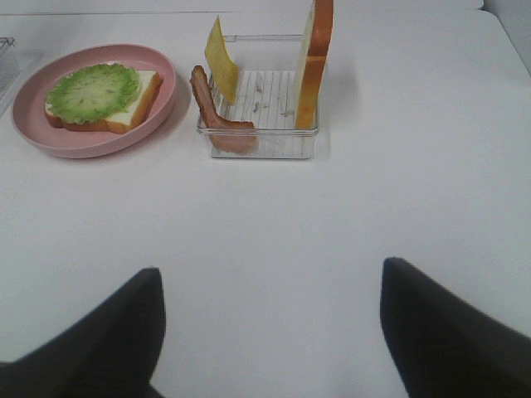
The arm's lateral step to align the jaws with the bread at (318, 31) is 5.4 cm to the right.
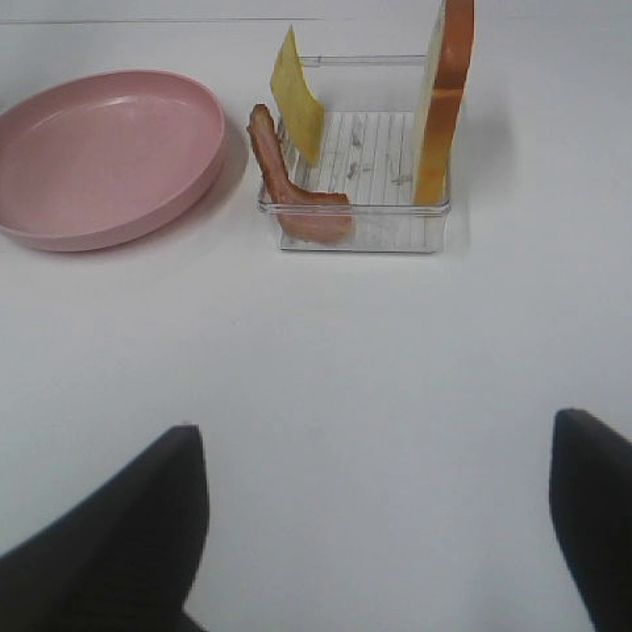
The arm's lateral step to align the jaws with the bread at (450, 46) is 5.4 cm to the right.
